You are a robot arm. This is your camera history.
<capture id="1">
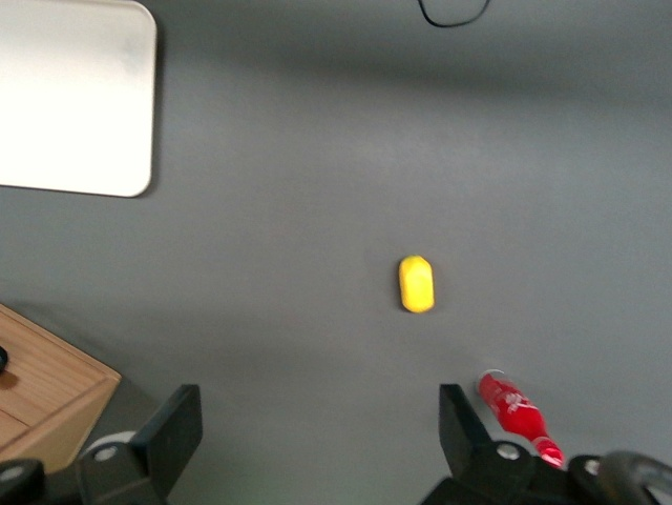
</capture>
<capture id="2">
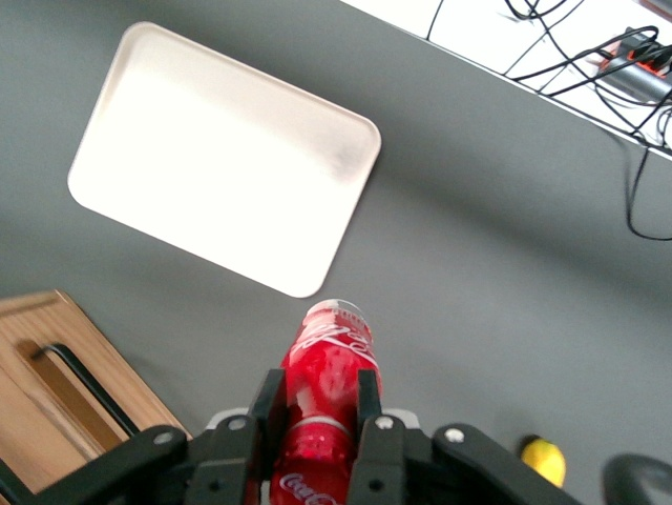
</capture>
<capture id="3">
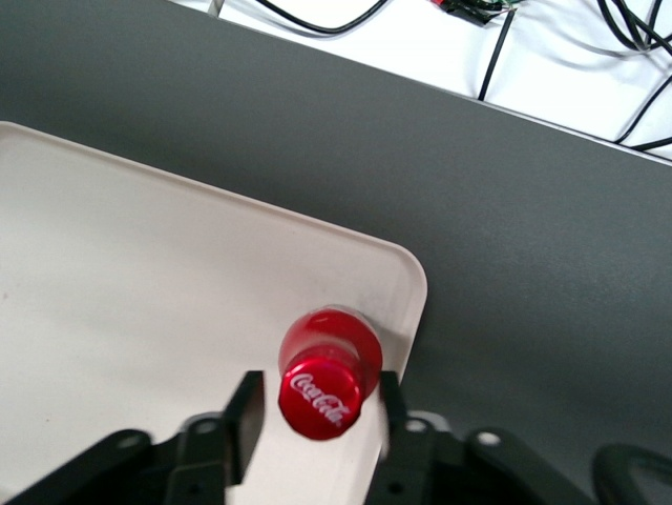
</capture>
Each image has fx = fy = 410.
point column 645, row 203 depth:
32 cm.
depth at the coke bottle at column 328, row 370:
13 cm.
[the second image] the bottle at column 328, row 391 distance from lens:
14 cm.
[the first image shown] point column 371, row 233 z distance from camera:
60 cm.
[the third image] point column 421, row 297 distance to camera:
31 cm.
